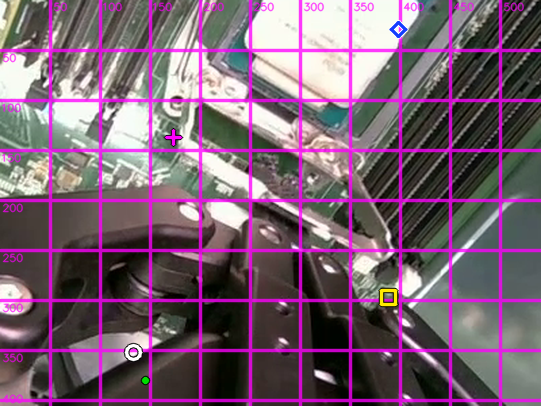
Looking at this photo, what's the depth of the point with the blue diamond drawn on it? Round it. 17 cm
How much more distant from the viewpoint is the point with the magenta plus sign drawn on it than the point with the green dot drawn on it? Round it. 12 cm
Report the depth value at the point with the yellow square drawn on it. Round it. 23 cm
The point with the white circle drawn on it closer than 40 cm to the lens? yes
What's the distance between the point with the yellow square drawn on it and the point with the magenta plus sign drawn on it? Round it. 11 cm
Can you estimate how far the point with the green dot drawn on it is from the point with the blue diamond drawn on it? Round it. 14 cm
